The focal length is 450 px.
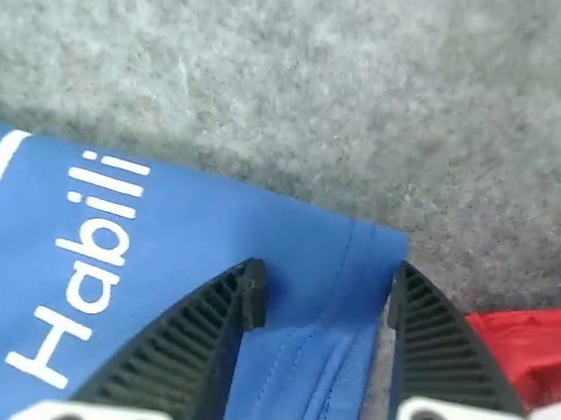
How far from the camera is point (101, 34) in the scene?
13.0 cm

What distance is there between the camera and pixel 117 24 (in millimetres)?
130

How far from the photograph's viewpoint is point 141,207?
0.423 ft

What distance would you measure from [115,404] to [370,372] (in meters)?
0.09

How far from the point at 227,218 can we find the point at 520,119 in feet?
0.32

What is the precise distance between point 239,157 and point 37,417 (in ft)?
0.28

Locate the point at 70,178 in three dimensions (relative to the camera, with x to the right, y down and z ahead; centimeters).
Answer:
(-5.8, -0.9, 12.6)

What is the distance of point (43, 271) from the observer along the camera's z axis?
0.13m

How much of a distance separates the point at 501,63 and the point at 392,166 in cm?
4.5

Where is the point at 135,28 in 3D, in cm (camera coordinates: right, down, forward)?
(-4.2, -5.3, 13.0)

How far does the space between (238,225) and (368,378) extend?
65mm

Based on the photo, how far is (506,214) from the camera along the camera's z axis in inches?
5.70

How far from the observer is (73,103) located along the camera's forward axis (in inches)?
5.27

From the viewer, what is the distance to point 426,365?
0.294 feet

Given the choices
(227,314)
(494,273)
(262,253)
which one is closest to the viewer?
(227,314)

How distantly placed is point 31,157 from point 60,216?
17 millimetres

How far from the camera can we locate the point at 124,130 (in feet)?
0.45

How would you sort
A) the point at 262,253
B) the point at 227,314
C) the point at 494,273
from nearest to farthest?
the point at 227,314 < the point at 262,253 < the point at 494,273

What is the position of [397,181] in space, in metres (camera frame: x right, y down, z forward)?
(0.038, -0.009, 0.141)

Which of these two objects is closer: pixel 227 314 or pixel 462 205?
pixel 227 314

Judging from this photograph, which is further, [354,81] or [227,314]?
[354,81]

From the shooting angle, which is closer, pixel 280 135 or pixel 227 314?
pixel 227 314

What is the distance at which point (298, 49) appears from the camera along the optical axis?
0.434 feet
